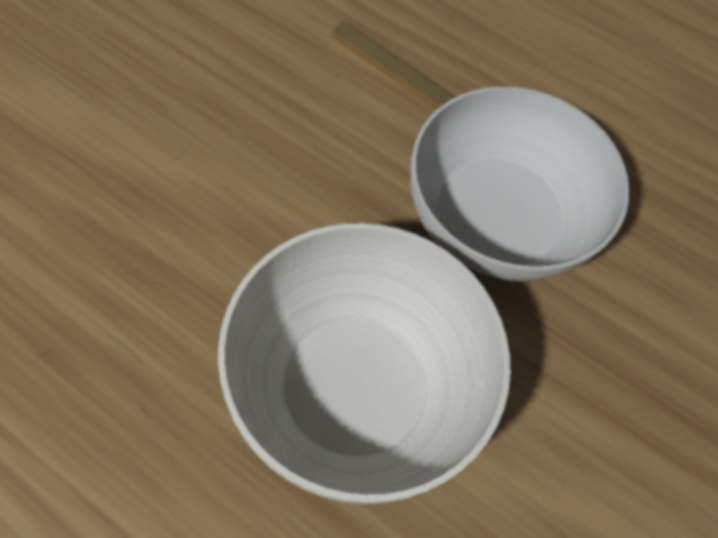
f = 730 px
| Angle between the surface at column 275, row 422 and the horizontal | 47 deg |
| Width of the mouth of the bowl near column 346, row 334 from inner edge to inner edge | 102 mm |
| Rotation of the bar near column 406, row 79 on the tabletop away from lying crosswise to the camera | 40 deg |
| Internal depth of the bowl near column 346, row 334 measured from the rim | 43 mm |
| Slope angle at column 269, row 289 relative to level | 70 deg |
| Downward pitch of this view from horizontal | 63 deg |
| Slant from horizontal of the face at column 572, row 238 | 46 deg |
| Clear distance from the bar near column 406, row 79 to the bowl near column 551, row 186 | 17 mm |
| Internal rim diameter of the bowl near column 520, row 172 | 91 mm |
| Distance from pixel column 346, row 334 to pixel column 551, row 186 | 126 mm |
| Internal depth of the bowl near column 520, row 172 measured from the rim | 32 mm |
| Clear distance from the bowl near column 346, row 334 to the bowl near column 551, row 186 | 11 mm |
